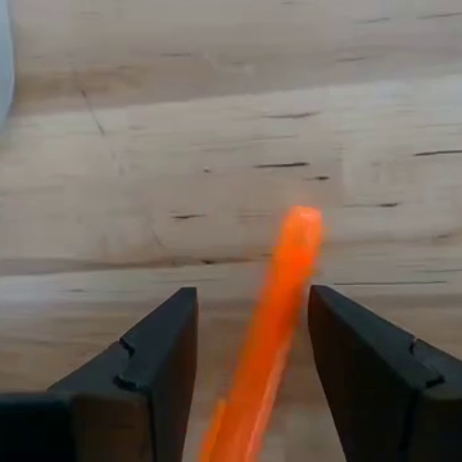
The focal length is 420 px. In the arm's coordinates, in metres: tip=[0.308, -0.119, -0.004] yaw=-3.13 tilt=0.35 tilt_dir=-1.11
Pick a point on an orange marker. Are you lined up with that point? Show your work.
Orange marker: pixel (273, 308)
Going straight down, the gripper lands at: (261, 298)
Offset right in the image ≈ 0.004 m
Offset up in the image ≈ -0.003 m
Image right, in the arm's axes = (cos(yaw), sin(yaw)) = (cos(-3.13), sin(-3.13)) = (-1.000, -0.012)
Image up, in the arm's axes = (-sin(yaw), cos(yaw)) = (0.012, -1.000)
Move = offset right * image right + offset up * image up = 0.004 * (-1.000, -0.012) + (-0.003) * (0.012, -1.000) = (-0.004, 0.003) m
Target = tip + move = (0.308, -0.119) + (-0.004, 0.003) = (0.304, -0.116) m
Distance to move = sqrt((-0.004)^2 + 0.003^2) = 0.005 m
Lined up (within 0.02 m)? 0.005 < 0.02, so yes
